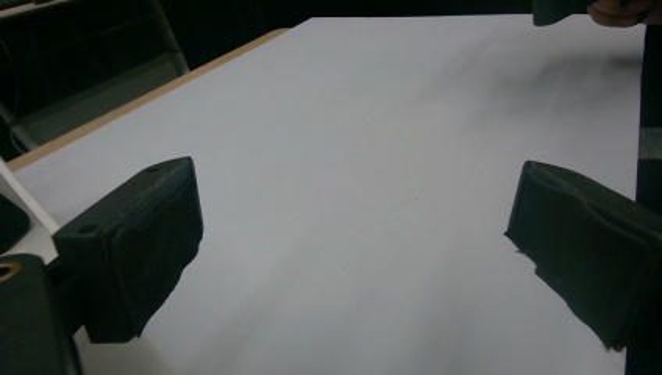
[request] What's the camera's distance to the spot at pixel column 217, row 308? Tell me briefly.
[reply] 0.187 m or so.
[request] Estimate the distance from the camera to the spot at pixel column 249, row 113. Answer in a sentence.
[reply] I'd say 0.373 m.
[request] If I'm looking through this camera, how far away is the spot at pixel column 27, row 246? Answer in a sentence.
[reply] The camera is 0.248 m from the spot at pixel column 27, row 246.
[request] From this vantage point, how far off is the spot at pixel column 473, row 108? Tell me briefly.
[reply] Roughly 0.307 m.
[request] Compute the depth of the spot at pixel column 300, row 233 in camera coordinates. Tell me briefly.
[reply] 0.221 m.
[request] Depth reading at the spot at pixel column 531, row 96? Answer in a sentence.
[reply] The camera is 0.308 m from the spot at pixel column 531, row 96.
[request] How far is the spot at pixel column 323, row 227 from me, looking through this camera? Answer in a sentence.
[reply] The depth is 0.222 m.
